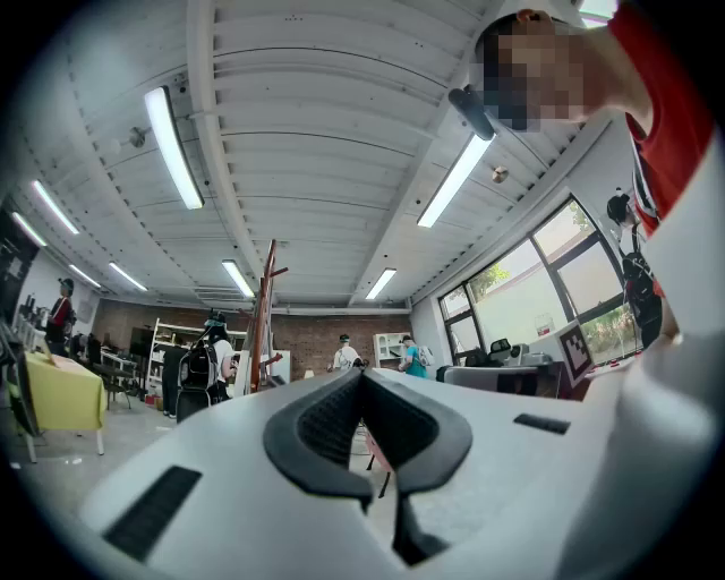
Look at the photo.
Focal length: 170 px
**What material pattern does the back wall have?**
Brick

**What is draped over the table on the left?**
A yellow-green cloth

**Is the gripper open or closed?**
The gripper looks closed or nearly closed, with its tips together.

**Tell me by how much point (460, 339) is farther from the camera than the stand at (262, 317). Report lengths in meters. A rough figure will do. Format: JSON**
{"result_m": 3.0}

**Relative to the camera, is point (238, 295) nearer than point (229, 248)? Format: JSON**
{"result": false}

